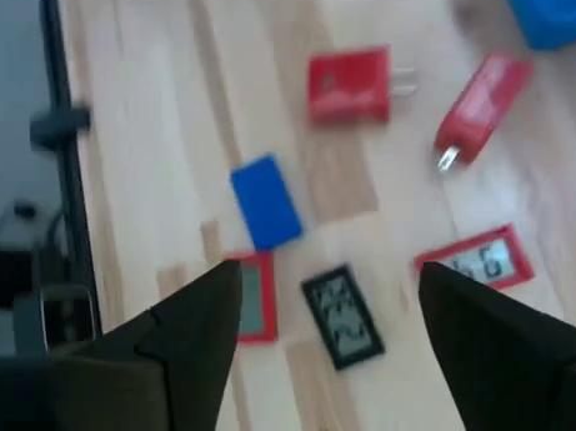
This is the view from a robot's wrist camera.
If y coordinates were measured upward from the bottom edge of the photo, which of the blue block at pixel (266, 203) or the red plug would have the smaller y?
The blue block

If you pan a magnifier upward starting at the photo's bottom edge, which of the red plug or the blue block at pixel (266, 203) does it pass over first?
The blue block

